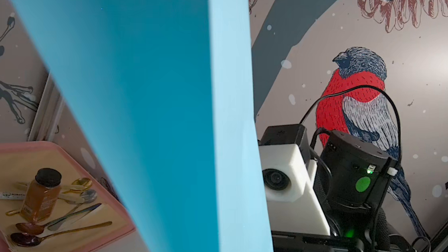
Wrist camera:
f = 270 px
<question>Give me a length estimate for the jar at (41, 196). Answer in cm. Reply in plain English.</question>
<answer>Approximately 11.1 centimeters.</answer>
